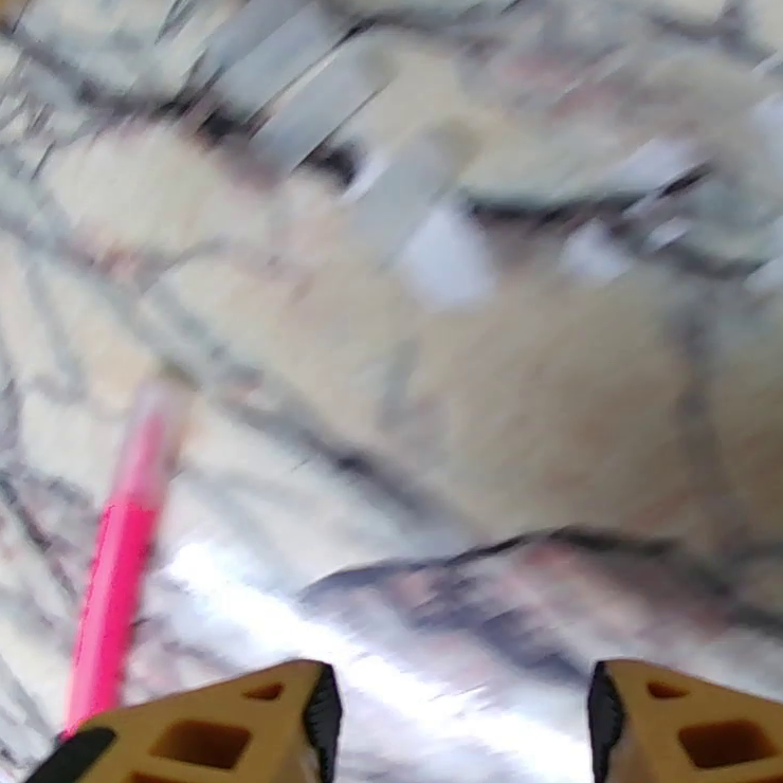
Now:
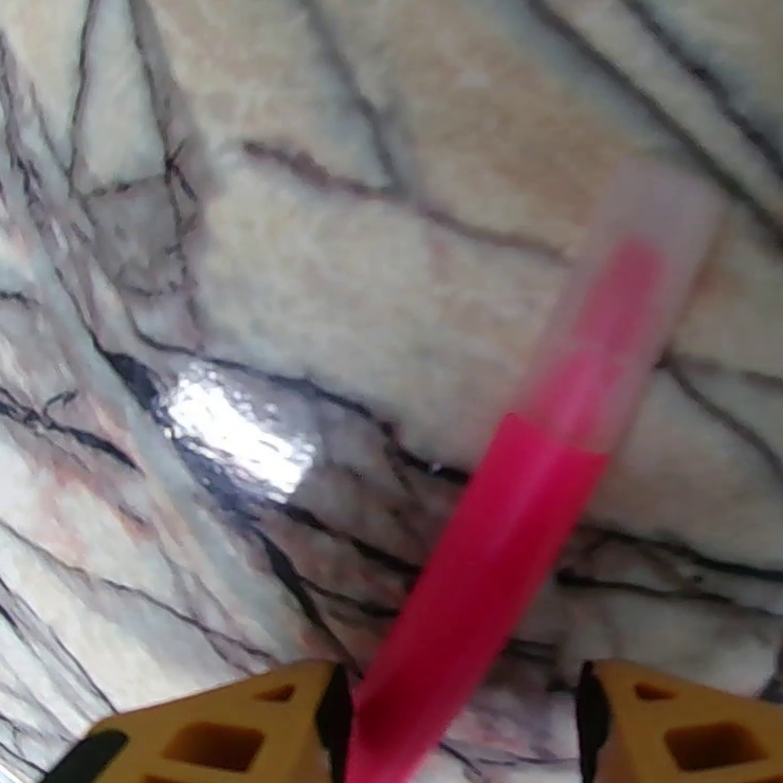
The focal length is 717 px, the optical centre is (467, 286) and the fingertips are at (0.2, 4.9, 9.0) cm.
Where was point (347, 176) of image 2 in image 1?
[65, 391]
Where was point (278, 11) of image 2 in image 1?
[40, 318]
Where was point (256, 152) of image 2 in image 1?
[37, 382]
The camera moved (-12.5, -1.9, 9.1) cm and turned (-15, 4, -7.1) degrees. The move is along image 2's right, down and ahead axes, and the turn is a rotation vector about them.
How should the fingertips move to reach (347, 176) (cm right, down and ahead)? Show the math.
Match in image 1: (65, 391)
Lens distortion: too large to triangulate
Depth by eye ≈ 9.7 cm
Right of the camera = (x − centre x) × depth ÷ focal length = (347 − 467) × 9.7 ÷ 717 = -1.6 cm
Down from the camera = (y − centre y) × depth ÷ focal length = (176 − 286) × 9.7 ÷ 717 = -1.5 cm
From the fingertips = (right, down, depth) − fingertips = (-1.6, -1.5, 9.7) − (0.2, 4.9, 9.0) = (-1.8, -6.4, 0.7) cm
Between the fingers? no
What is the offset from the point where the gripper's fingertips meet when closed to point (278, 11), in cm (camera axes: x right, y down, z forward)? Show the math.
Match in image 1: (40, 318)
Lens distortion: too large to triangulate
Depth by eye ≈ 9.6 cm
Right of the camera ≈ -2.8 cm
Down from the camera ≈ -4.0 cm
From the fingertips = (right, down, depth) − fingertips = (-2.8, -4.0, 9.6) − (0.2, 4.9, 9.0) = (-3.0, -8.9, 0.6) cm
Between the fingers? no
